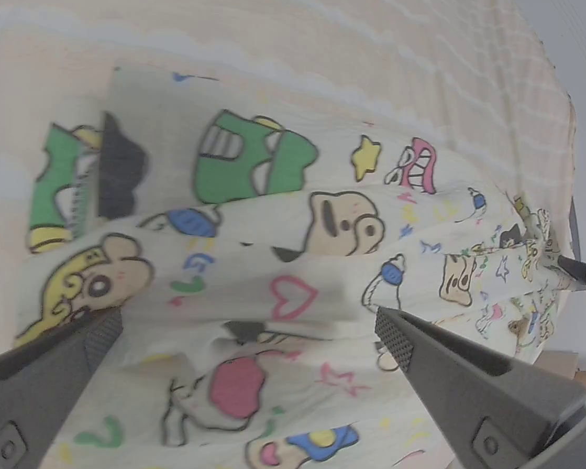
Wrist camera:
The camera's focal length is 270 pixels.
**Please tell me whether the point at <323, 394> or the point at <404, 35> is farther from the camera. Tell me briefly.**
The point at <404, 35> lies farther out.

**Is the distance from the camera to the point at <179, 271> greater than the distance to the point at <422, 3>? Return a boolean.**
False

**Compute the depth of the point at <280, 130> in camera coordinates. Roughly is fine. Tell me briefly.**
Estimated at 10 centimeters.

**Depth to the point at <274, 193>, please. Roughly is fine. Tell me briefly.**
10 centimeters, roughly.

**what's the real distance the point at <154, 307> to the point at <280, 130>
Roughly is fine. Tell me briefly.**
About 8 centimeters apart.

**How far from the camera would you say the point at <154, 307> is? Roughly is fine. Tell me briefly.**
Its depth is about 9 centimeters.

